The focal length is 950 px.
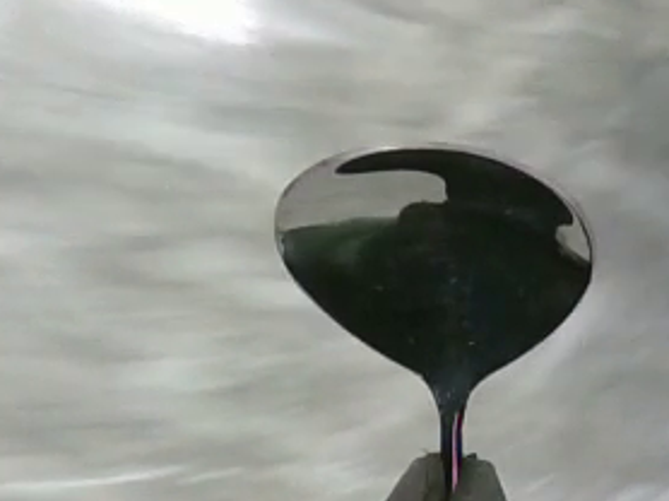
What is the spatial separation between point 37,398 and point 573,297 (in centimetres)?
14.9

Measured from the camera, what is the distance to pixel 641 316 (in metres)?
0.180

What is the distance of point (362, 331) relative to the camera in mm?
127

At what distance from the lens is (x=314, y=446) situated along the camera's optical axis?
8.52 inches

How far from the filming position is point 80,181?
197 millimetres

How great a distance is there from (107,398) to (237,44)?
0.092 metres

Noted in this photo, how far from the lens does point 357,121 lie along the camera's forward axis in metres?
0.176

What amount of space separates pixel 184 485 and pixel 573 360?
101 mm

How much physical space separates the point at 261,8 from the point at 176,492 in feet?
0.396

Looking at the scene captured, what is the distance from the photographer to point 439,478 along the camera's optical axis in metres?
0.131

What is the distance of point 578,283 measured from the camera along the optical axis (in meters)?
0.120

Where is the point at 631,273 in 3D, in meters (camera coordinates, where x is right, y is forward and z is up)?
(0.057, 0.176, -0.004)

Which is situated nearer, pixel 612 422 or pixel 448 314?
pixel 448 314

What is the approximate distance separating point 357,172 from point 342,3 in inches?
2.18

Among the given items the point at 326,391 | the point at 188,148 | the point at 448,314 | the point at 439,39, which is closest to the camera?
the point at 448,314

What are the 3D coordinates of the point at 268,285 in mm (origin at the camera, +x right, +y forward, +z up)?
(-13, 198, -7)

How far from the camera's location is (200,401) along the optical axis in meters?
0.217

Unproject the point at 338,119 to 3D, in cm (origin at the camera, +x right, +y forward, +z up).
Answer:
(0.1, 17.7, 2.3)

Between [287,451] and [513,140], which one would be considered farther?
[287,451]

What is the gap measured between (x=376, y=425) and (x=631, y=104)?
3.54 inches

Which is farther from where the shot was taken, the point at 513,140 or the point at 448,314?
the point at 513,140

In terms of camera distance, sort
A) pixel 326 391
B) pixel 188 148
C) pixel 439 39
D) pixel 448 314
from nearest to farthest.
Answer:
pixel 448 314, pixel 439 39, pixel 188 148, pixel 326 391

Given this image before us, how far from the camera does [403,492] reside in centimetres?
12.4
